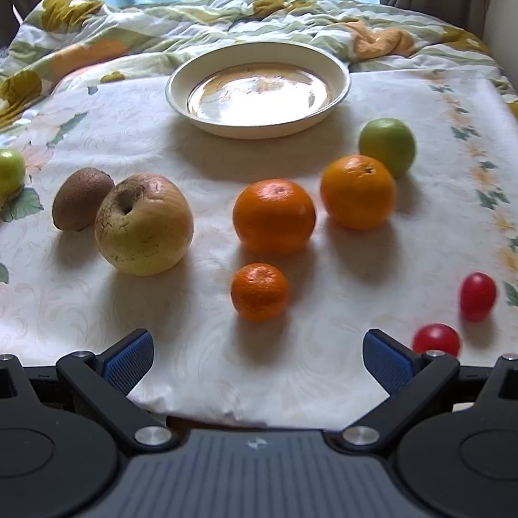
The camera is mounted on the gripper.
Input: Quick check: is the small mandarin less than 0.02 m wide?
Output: no
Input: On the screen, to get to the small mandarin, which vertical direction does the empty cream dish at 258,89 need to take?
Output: down
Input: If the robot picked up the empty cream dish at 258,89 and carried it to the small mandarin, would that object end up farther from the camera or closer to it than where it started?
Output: closer
